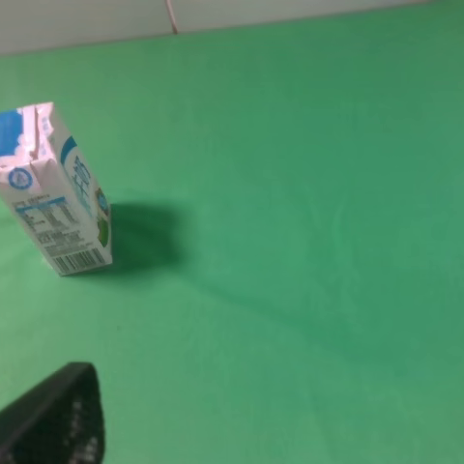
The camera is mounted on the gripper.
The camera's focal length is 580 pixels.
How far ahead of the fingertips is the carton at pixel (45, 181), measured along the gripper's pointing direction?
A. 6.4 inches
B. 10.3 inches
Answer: B
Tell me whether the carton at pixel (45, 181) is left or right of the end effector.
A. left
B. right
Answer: A
